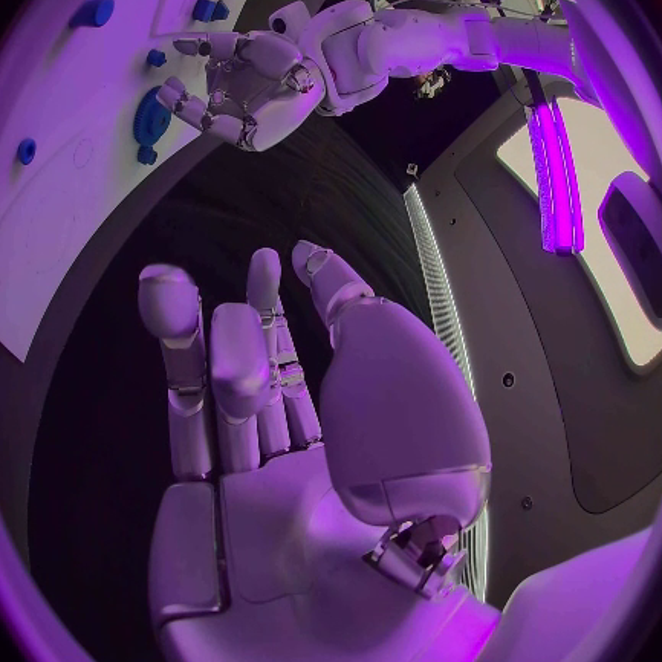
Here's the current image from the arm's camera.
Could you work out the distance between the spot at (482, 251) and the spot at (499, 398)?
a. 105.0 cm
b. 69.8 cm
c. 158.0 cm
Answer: a. 105.0 cm
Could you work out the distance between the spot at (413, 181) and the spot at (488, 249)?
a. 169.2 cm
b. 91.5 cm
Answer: a. 169.2 cm
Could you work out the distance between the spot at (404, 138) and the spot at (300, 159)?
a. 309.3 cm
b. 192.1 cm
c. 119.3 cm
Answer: b. 192.1 cm
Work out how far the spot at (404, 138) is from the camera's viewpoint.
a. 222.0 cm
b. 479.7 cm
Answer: a. 222.0 cm
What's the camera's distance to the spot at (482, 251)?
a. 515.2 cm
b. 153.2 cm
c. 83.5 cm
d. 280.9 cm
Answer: b. 153.2 cm
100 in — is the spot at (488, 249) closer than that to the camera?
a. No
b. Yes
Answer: b. Yes
